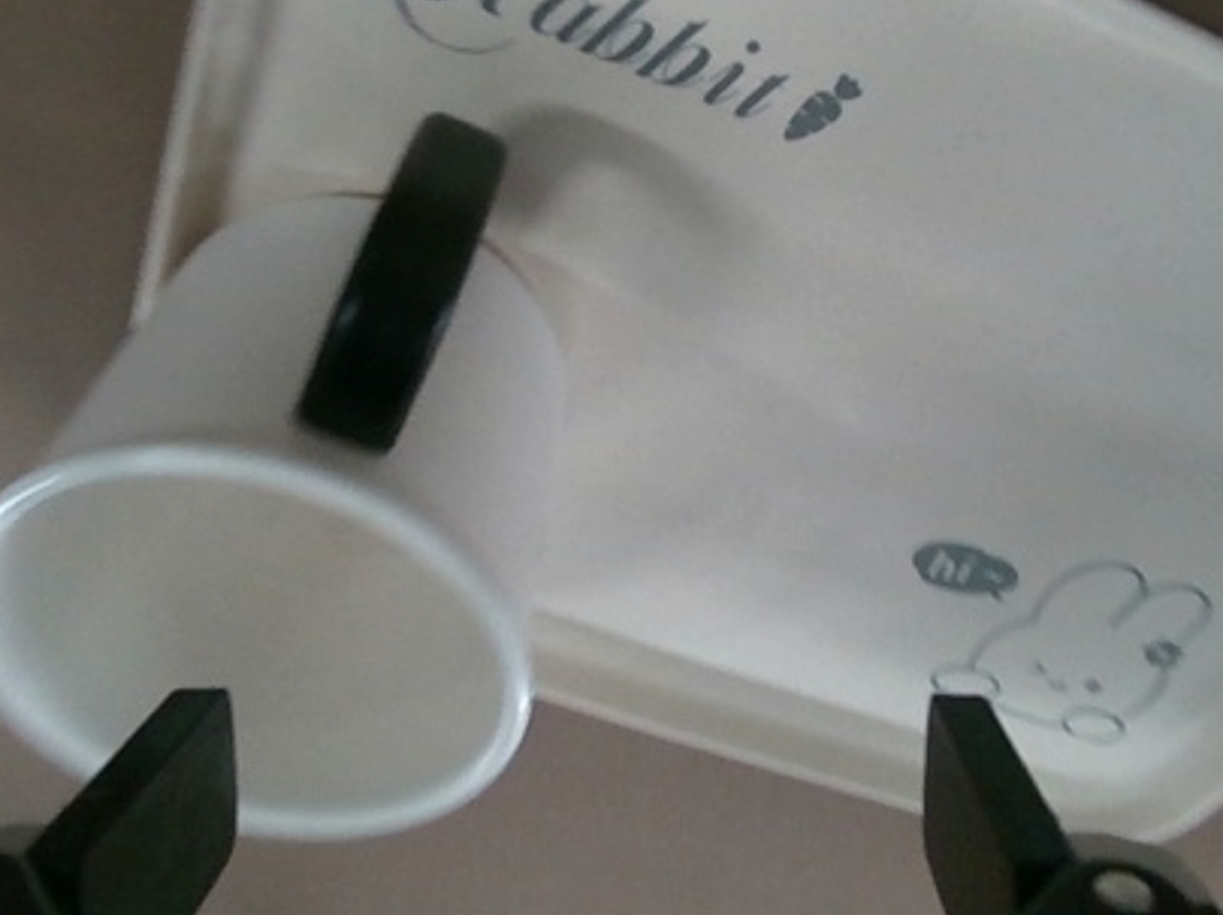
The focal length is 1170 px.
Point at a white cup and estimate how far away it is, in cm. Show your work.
Position in the image: (116, 566)
Edges: (134, 334), (529, 666)
Span in pixels = √((529 − 134)² + (666 − 334)²) = 516 px
Real span ≈ 9.1 cm
Distance from the camera = focal length × real span / span in pixels = 1170 × 9.1 / 516 = 20.6 cm
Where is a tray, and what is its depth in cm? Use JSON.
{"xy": [1043, 360], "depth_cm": 25.3}
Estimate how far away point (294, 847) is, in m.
0.38
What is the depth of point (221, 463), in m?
0.17
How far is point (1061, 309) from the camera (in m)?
0.24
